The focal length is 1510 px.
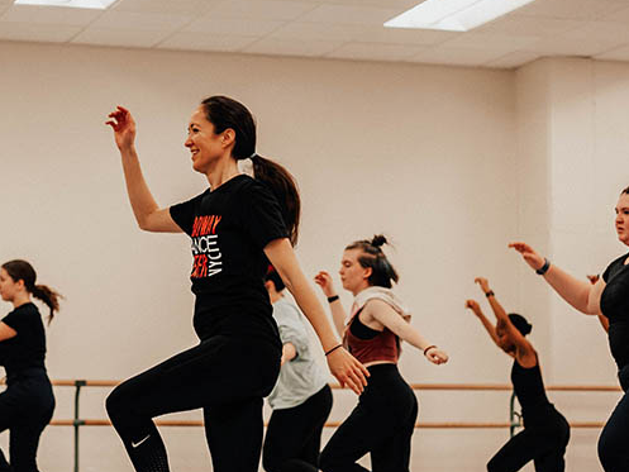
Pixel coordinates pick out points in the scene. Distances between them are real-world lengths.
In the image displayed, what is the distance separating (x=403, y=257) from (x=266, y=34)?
1.96 meters

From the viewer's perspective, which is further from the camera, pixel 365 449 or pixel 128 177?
pixel 365 449

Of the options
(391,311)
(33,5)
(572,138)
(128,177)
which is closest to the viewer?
(128,177)

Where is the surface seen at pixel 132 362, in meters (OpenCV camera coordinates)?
(-1.24, 0.86, 10.26)

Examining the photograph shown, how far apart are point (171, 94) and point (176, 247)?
1.07 metres

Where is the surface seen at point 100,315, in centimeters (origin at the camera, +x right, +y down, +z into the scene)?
(-145, 54, 1023)

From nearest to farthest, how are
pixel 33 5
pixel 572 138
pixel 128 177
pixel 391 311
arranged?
pixel 128 177, pixel 391 311, pixel 33 5, pixel 572 138

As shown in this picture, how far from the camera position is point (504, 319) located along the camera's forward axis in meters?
8.55

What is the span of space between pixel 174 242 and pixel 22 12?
198 centimetres

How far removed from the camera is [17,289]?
783 cm

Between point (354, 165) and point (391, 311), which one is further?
point (354, 165)

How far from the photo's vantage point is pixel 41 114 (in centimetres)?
1023

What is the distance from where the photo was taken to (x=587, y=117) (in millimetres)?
10998

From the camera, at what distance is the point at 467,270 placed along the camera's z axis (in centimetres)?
1114

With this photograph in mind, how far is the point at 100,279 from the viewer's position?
10.3 meters

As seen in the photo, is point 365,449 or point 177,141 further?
point 177,141

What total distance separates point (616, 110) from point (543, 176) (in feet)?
2.37

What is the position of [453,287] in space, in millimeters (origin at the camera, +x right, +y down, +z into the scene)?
(1006, 379, 11100)

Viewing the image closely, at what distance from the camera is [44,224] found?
1015 cm

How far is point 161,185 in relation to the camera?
34.5ft

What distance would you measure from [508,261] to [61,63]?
3.54 metres

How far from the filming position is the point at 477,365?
1105 cm

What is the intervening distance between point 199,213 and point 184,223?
0.36 feet
